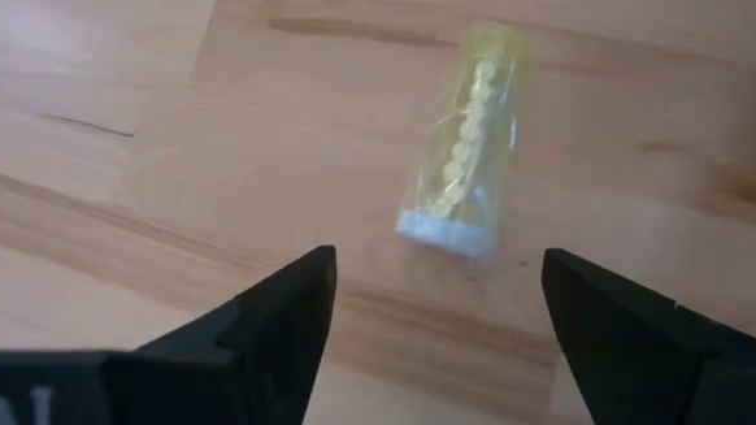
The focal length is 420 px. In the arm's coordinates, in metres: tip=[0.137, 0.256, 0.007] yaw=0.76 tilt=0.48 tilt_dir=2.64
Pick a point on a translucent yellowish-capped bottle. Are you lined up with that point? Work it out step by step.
Translucent yellowish-capped bottle: at (448, 217)
Where the gripper would land: (447, 256)
Error right in the picture ~ 0.000 m
Error up in the picture ~ 0.012 m
Picture right, in the arm's axes = (cos(yaw), sin(yaw)) = (cos(0.76), sin(0.76)) = (0.725, 0.689)
Picture up, in the arm's axes = (-sin(yaw), cos(yaw)) = (-0.689, 0.725)
Move = error right * picture right + error up * picture up = 0.000 * (0.725, 0.689) + 0.012 * (-0.689, 0.725) = (-0.008, 0.009) m
Target = tip + move = (0.137, 0.256) + (-0.008, 0.009) = (0.129, 0.265) m
Distance to move = sqrt((-0.008)**2 + 0.009**2) = 0.012 m
Lined up (within 0.02 m)? 0.012 < 0.02, so yes
